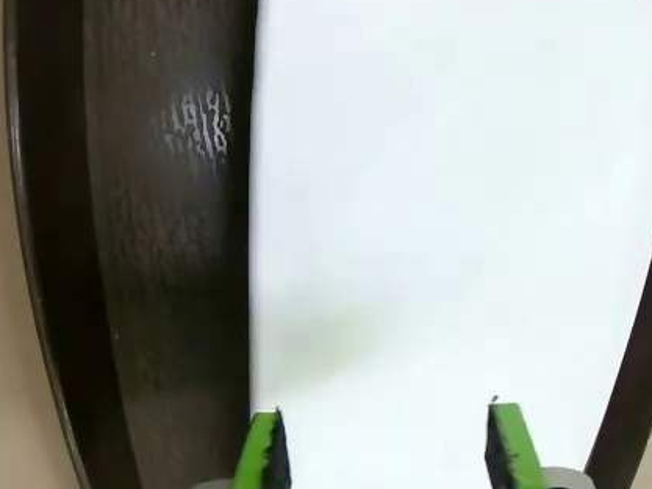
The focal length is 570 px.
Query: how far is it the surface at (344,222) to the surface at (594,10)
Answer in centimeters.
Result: approx. 13.6 centimeters
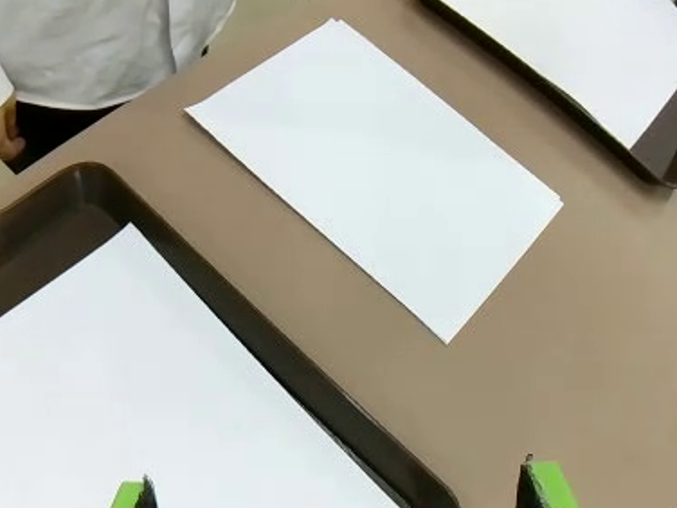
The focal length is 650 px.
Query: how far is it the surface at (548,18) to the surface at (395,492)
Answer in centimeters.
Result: approx. 56.1 centimeters
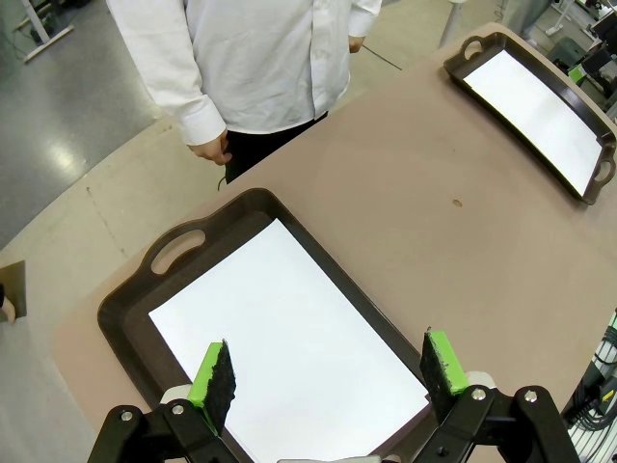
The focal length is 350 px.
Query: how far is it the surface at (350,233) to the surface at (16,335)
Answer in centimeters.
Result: approx. 160.6 centimeters
